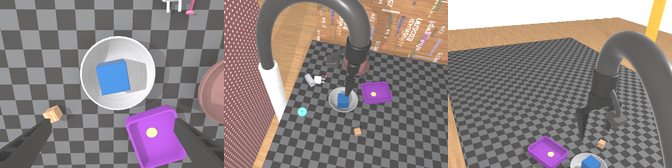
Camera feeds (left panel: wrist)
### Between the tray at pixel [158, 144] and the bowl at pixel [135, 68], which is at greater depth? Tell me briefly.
The tray is further.

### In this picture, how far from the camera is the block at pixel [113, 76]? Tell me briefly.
It's 21.1 centimeters away.

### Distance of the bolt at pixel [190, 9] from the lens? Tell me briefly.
Roughly 22.8 centimeters from the viewpoint.

